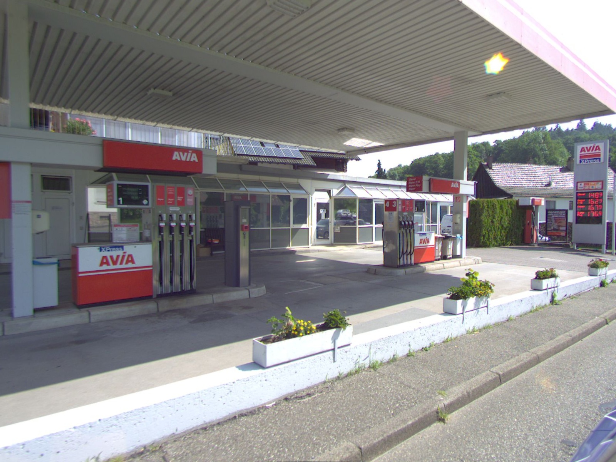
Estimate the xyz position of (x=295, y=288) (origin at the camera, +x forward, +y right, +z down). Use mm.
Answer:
(8470, -271, 1231)

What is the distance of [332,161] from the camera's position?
1379 inches

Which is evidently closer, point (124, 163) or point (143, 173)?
point (124, 163)

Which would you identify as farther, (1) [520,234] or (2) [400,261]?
(1) [520,234]

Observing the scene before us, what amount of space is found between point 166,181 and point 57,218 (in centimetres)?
356

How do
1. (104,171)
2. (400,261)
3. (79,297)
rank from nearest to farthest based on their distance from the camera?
(79,297)
(104,171)
(400,261)

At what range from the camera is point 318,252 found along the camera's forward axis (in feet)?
54.2

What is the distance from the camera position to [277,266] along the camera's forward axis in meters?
12.1

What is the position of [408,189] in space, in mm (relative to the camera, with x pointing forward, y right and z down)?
(11993, 3162, -1246)

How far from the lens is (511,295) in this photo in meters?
7.88

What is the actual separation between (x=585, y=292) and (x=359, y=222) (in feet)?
38.7

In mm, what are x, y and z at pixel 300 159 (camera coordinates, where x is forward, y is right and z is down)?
(31388, -591, -5694)

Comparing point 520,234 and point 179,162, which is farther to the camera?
point 520,234

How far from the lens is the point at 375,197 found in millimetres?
20187

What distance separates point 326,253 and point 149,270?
10.2 m

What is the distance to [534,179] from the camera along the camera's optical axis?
47.6m

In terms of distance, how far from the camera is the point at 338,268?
38.5 feet

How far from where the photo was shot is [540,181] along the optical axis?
4743 cm

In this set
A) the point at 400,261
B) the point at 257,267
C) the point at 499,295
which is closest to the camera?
the point at 499,295

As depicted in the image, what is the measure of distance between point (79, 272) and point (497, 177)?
48813 millimetres

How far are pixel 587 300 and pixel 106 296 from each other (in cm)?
877

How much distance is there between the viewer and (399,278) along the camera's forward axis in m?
9.90

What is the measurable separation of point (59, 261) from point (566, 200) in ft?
173
